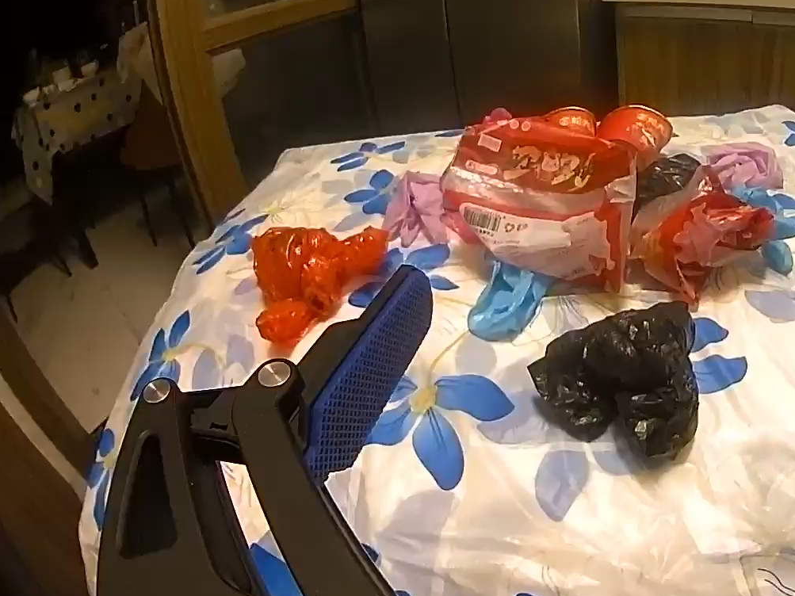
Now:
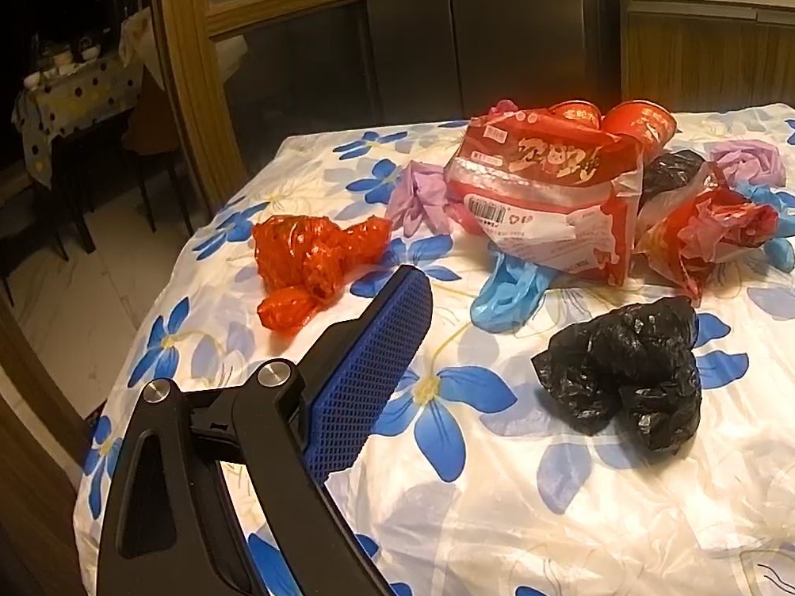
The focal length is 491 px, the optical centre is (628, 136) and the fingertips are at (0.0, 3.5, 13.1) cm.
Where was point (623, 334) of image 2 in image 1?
[618, 340]
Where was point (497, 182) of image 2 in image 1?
[492, 191]
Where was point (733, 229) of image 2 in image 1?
[729, 232]
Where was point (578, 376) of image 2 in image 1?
[574, 383]
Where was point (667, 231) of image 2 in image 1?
[663, 236]
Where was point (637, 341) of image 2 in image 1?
[632, 347]
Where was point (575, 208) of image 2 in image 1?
[569, 214]
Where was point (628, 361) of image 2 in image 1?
[623, 367]
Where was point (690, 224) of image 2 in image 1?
[685, 229]
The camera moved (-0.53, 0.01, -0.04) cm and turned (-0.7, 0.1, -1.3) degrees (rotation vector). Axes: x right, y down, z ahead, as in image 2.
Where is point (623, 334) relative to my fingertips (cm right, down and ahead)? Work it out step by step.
In image 1: (618, 340)
Lens distortion: too large to triangulate
Estimated depth ≈ 23.1 cm
Right of the camera ≈ -0.3 cm
Down from the camera ≈ 9.9 cm
Offset = (right, down, depth) - fingertips = (-0.3, 9.9, 23.1) - (0.0, 3.5, 13.1) = (-0.3, 6.4, 10.0) cm
If I closed now, would that point be between the fingertips? no
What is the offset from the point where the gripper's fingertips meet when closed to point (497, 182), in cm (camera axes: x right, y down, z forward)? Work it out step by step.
In image 1: (492, 191)
Lens distortion: small
With the camera's turn undone = (492, 191) rotated by (0.7, -0.1, 1.3) degrees = (490, 182)
Shift in x = 490 - 497 = -7 px, too small to triangulate
Estimated depth ≈ 35.6 cm
Right of the camera ≈ -9.8 cm
Down from the camera ≈ 3.5 cm
Offset = (right, down, depth) - fingertips = (-9.8, 3.5, 35.6) - (0.0, 3.5, 13.1) = (-9.8, 0.0, 22.5) cm
If I closed now, would that point be between the fingertips? no
